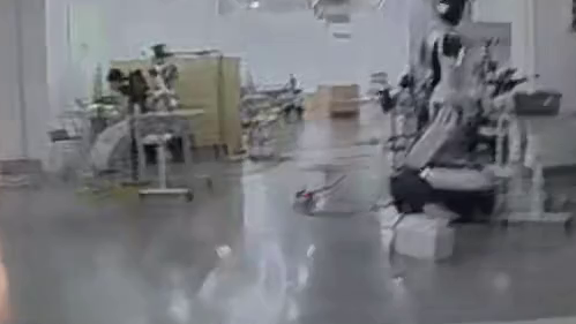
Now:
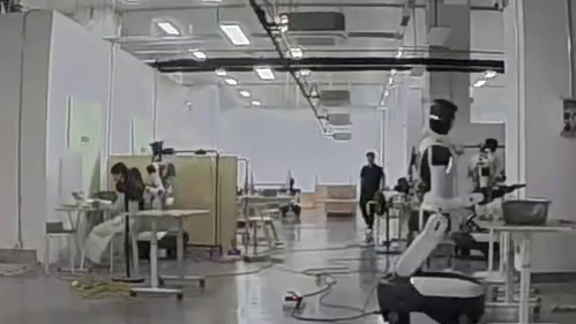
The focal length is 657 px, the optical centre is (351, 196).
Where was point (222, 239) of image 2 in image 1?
[227, 139]
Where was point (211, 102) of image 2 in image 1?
[209, 5]
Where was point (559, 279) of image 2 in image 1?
[569, 173]
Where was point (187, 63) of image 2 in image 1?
out of view
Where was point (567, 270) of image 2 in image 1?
out of view
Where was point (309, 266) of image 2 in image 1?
[316, 164]
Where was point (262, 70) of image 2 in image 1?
out of view
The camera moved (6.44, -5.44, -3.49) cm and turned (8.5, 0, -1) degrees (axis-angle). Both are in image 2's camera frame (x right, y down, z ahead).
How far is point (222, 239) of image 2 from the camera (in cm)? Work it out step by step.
Same point in image 1: (227, 139)
Lens distortion: small
Corrected for the turn = (227, 139) rotated by (-8.5, 0, 1) degrees = (227, 235)
Shift in x = 227 - 222 = 5 px, too small to triangulate
Estimated depth ≈ 749.3 cm
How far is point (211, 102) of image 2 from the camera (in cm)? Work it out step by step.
Same point in image 1: (209, 5)
Lens distortion: too large to triangulate
Estimated depth ≈ 777.1 cm
